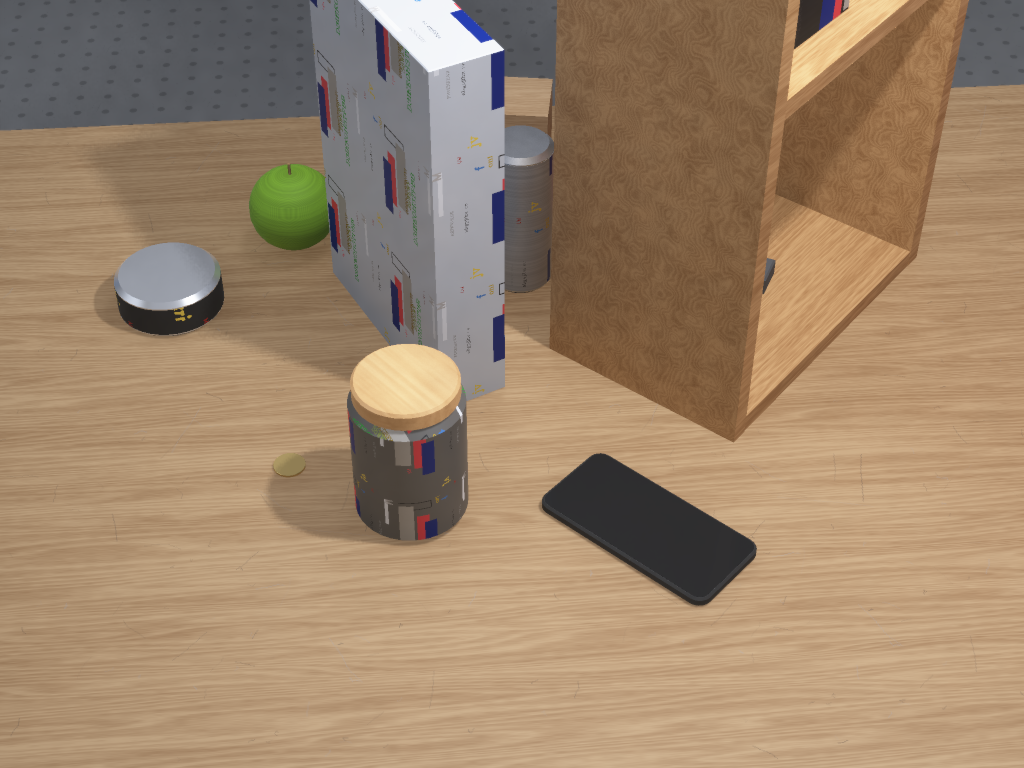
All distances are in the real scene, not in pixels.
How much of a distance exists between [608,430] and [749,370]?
0.119m

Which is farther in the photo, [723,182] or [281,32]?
[281,32]

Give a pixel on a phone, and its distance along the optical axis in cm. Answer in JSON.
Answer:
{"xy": [650, 528], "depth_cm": 120.6}

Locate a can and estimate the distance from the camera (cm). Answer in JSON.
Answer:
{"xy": [169, 289], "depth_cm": 135.8}

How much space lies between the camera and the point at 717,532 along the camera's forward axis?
3.948 ft

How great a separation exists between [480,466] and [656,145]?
271mm

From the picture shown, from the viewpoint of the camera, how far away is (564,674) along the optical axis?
44.14 inches

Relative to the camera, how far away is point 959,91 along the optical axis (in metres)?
1.636

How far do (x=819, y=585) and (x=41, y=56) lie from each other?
213.1 cm

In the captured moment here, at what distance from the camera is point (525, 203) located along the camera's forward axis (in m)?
1.345

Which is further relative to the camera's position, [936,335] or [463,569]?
[936,335]

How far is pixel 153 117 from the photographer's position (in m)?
2.784

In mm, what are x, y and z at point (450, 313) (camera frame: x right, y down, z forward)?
(-45, -51, 1247)

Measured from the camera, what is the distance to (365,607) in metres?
1.163

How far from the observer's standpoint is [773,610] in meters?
1.162

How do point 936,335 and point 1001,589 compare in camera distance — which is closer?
point 1001,589

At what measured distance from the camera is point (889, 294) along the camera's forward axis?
141.1 centimetres

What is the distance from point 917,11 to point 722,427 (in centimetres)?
34.9

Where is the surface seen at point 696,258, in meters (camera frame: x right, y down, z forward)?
(0.129, -0.088, 1.201)
